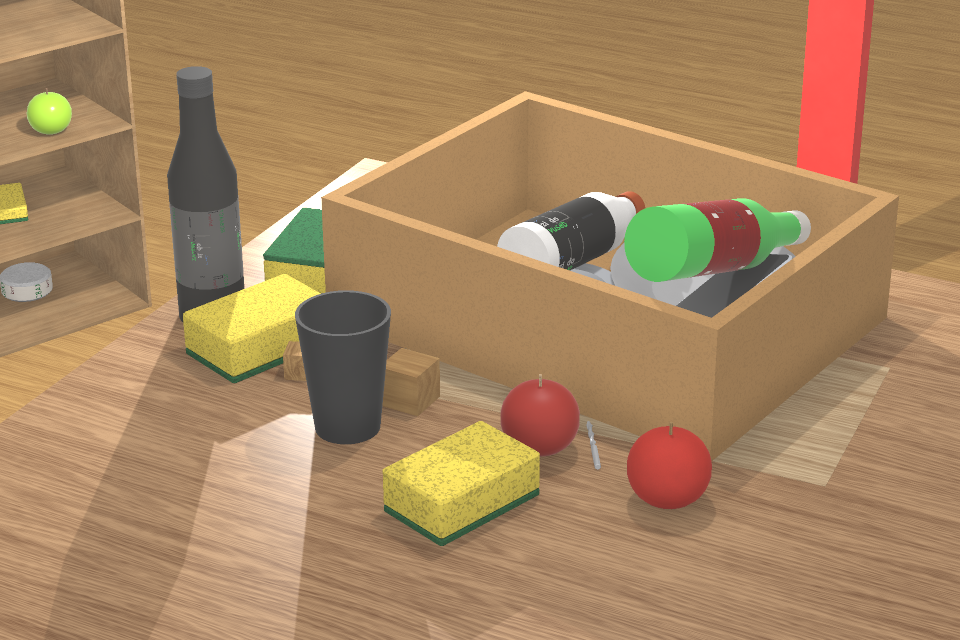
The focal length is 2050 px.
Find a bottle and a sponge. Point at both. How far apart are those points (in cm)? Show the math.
Bottle: pixel (574, 229), depth ≈ 175.7 cm
Sponge: pixel (461, 482), depth ≈ 152.2 cm
Difference in the image plane ≈ 22.0 cm
Depth difference = 175.7 - 152.2 = 23.5 cm
Distance = √(difference in the image plane² + depth difference²) = √(22.0² + 23.5²) = 32.2 cm
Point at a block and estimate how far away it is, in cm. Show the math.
Location: (411, 381)
Edge pixels: (409, 413), (415, 352)
Size in the image = √((415 - 409)² + (413 - 352)²) = 61 px
Actual size ≈ 5.1 cm
Distance from the camera = focal length × actual size / size in the image = 2050 × 5.1 / 61 = 171.4 cm
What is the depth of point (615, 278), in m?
1.772
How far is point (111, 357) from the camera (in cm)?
176.9
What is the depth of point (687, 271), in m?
1.625
